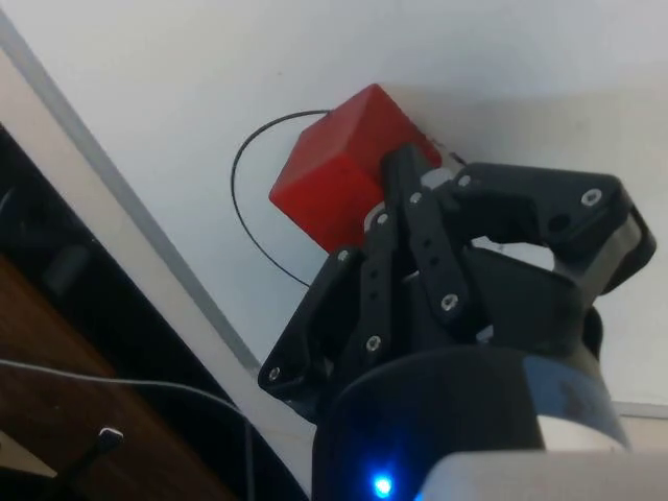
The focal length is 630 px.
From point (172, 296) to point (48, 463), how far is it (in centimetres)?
76.2

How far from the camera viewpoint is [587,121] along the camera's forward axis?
10.26 inches

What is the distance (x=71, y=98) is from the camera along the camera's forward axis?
33.9 cm

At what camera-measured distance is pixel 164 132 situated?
338mm

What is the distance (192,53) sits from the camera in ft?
0.959

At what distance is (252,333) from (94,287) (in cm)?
21.8

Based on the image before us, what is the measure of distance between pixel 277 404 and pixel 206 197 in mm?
276

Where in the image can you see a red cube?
(342, 169)

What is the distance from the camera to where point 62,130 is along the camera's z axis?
367 mm

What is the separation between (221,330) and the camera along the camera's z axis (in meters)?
0.488

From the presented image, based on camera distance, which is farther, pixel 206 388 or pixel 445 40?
pixel 206 388

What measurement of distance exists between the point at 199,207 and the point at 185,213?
0.014 metres

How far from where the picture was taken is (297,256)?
38.7 centimetres

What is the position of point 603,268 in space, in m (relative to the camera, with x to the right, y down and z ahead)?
(0.062, 0.002, 0.148)

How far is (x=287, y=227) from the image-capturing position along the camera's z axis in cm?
36.8

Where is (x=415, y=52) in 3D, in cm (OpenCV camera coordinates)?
(3.2, -8.5, 25.8)

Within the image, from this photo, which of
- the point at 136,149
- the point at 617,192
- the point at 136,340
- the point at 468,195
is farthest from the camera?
the point at 136,340

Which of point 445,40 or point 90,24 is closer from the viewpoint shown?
point 445,40
